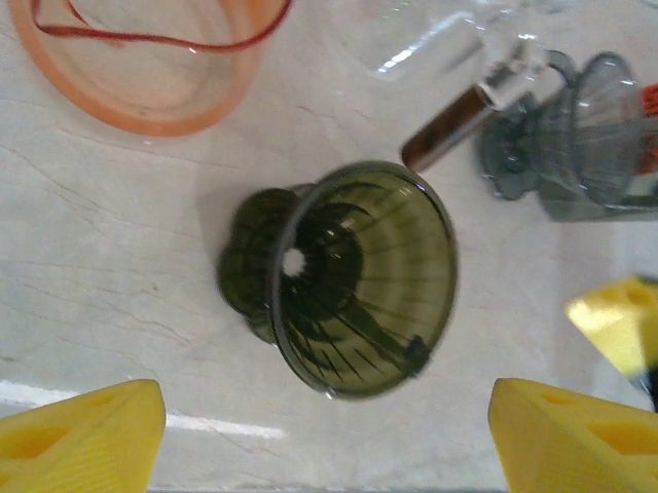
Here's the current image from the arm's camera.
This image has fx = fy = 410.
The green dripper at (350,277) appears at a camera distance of two hundred thirty-six millimetres.
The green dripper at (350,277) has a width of one hundred twenty-two millimetres.
